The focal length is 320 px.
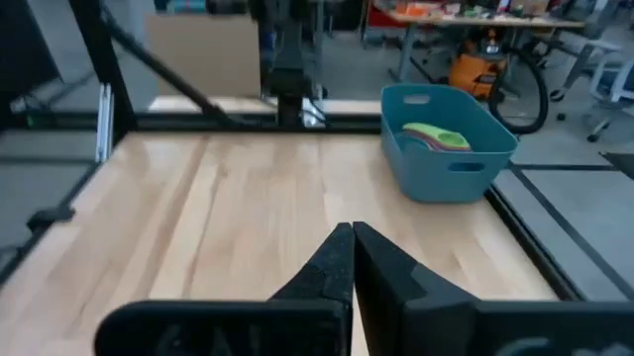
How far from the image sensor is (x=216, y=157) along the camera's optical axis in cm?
64.1

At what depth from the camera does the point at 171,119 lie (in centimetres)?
71.7

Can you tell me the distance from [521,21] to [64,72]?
13.584 ft

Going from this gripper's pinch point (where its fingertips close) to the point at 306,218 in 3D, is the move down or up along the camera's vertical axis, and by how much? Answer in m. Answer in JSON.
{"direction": "down", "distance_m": 0.043}

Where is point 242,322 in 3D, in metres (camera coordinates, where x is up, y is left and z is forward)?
(-0.016, 0.008, 0.035)

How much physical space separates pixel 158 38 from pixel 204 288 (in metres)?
2.058

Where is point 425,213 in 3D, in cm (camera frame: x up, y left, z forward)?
(-5.6, -18.2, 54.5)

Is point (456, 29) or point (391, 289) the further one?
point (456, 29)

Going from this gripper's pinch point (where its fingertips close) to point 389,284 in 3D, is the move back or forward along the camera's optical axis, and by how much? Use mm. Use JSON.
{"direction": "back", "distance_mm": 44}

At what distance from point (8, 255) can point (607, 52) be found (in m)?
3.601

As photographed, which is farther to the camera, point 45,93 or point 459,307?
point 45,93

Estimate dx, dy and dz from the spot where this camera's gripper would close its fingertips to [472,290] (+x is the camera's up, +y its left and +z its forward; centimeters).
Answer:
(-13.1, -19.7, 32.1)

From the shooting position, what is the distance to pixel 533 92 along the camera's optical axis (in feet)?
10.760

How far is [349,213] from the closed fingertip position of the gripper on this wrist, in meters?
0.432

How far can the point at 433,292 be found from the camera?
0.197ft

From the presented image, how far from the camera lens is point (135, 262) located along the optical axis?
435 mm

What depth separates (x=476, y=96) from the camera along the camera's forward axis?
2.967 meters

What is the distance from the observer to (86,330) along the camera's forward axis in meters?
0.360

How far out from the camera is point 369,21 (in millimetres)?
3739

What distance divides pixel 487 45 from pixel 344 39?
1.983 meters

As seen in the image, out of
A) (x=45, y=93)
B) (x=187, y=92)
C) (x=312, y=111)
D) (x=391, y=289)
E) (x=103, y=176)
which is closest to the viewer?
(x=391, y=289)

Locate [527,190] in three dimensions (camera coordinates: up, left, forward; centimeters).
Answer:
(-6.6, -133.9, 203.3)

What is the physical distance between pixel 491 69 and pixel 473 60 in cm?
20.4

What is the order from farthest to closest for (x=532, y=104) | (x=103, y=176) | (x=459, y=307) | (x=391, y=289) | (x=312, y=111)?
(x=532, y=104), (x=312, y=111), (x=103, y=176), (x=391, y=289), (x=459, y=307)

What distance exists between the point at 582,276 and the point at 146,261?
6.206 ft

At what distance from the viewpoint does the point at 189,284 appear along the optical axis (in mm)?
414
